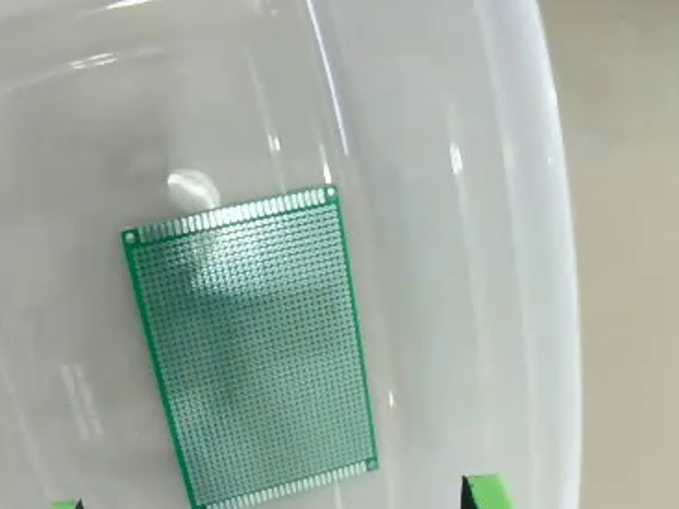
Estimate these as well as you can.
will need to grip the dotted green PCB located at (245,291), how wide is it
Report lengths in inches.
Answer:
Approximately 3.2 inches.
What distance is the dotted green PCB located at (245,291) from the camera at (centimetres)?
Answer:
Approximately 24.8 centimetres.
